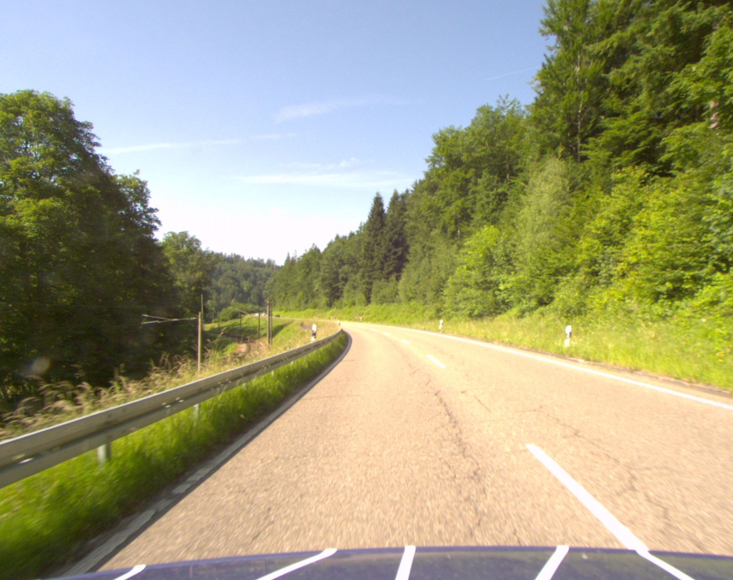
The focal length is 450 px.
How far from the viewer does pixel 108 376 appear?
39954 mm

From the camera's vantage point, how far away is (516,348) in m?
18.2

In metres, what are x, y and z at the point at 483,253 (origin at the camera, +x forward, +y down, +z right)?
(35.75, -2.87, 9.65)

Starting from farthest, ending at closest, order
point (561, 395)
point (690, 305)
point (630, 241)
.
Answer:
point (630, 241)
point (690, 305)
point (561, 395)

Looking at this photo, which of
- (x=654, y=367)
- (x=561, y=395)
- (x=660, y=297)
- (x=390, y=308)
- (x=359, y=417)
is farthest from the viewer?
(x=390, y=308)

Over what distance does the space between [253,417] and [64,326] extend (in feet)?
126

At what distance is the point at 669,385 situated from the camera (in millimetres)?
8148

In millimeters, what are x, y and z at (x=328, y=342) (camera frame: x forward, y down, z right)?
(19856, 2330, -1520)

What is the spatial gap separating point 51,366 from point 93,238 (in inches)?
393

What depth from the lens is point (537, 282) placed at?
2485cm

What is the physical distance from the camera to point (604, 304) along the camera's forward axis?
1696cm

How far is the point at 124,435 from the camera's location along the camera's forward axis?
15.4 feet

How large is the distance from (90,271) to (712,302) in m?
36.7

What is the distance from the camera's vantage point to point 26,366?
112 feet

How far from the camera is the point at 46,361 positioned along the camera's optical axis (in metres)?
34.8

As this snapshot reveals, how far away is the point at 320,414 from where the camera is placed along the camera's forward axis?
8.02 meters

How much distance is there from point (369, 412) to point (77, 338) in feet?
121

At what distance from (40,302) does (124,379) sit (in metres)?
8.62

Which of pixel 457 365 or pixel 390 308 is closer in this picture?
pixel 457 365

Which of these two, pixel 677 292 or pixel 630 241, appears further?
pixel 630 241

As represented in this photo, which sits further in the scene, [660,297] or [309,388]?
[660,297]

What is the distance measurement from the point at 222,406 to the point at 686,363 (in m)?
8.62

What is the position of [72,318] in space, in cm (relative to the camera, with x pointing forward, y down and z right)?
(3809, 238, -2281)
